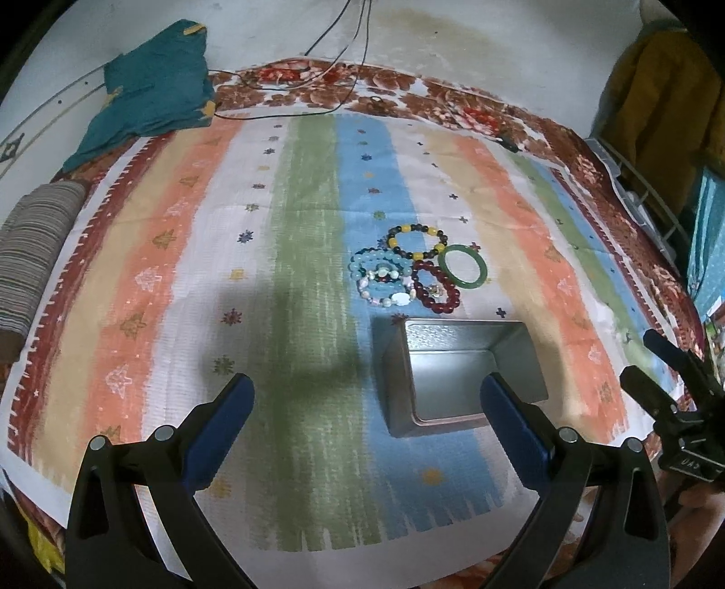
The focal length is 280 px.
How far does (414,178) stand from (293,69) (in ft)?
2.193

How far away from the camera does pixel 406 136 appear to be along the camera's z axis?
58.5 centimetres

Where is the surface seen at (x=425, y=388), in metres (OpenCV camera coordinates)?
(0.058, 0.090, 0.266)

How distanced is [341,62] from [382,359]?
97.1 cm

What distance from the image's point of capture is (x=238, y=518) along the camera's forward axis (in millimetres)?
158

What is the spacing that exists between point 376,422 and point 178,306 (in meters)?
0.246

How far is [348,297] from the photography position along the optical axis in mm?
313

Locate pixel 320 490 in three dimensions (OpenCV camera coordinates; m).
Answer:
(-0.040, 0.161, 0.191)

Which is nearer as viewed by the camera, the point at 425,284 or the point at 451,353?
the point at 451,353

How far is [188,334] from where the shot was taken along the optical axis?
0.247m

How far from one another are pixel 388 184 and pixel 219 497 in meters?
0.491

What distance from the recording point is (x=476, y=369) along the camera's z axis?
0.289m

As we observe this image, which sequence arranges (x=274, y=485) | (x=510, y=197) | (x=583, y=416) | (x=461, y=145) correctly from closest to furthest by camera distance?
1. (x=274, y=485)
2. (x=583, y=416)
3. (x=510, y=197)
4. (x=461, y=145)

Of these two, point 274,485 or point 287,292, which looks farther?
point 287,292

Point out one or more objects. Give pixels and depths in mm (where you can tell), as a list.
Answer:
- empty metal tin [458,378]: 280 mm
- teal cloth [153,91]
- striped grey roll [32,253]
- yellow-and-dark bead bracelet [415,241]
- green bangle [462,272]
- floral blanket [453,104]: 734 mm

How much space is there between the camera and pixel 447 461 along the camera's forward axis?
22.4 cm

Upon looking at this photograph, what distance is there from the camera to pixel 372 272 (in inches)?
13.02

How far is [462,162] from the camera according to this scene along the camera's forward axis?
0.562 m
